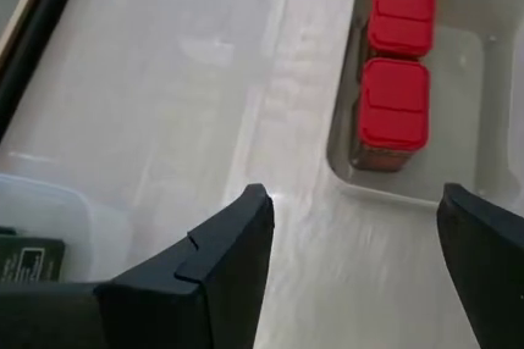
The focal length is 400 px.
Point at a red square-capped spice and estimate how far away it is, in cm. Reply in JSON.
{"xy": [400, 34], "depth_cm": 28.7}
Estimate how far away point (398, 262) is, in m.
0.326
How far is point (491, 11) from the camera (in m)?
0.345
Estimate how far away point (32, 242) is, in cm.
28.9
